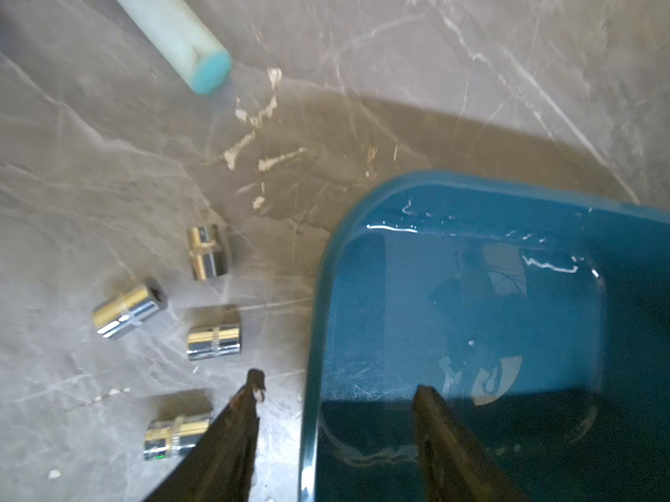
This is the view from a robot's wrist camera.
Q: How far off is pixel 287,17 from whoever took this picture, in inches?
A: Approx. 6.3 inches.
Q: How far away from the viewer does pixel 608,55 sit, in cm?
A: Approx. 22.2 centimetres.
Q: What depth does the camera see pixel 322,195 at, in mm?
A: Approx. 166 millimetres.
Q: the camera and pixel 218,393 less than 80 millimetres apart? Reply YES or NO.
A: NO.
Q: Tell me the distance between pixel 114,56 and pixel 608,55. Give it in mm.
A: Approx. 345 millimetres.
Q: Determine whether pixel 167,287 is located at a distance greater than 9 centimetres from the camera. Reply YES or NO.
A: YES.
